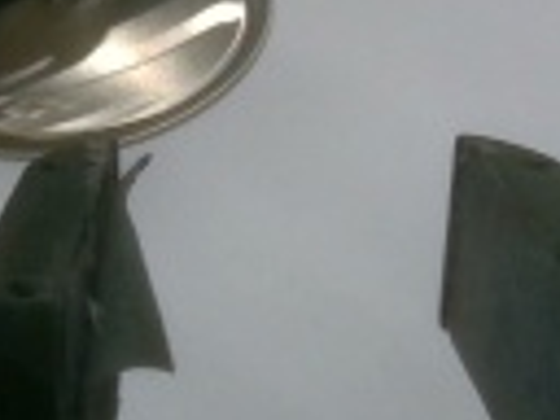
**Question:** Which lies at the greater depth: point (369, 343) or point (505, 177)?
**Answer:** point (369, 343)

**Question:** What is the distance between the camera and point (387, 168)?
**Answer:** 30.0 cm

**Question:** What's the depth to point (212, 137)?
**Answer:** 31.2 cm

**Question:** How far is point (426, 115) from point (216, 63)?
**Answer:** 7.4 cm

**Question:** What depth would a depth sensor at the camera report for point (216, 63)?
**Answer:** 32.8 cm

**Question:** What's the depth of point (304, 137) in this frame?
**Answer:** 31.0 cm

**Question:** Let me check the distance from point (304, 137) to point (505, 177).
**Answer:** 22.1 cm

